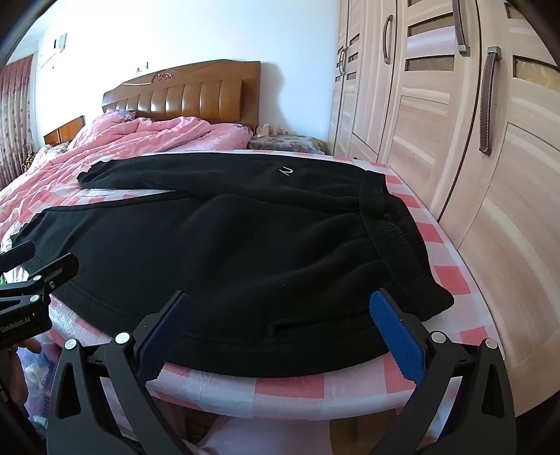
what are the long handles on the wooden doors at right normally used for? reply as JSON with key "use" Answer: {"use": "pulling the doors open and closed"}
I'd like the distance from the camera to the spot at pixel 396,224. A rough figure will do. Answer: 0.30 metres
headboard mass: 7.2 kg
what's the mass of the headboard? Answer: The headboard's mass is 7.2 kg.
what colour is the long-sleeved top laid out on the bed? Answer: It's black.
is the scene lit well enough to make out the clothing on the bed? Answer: Yes, the scene is bright and the clothing is easy to make out.
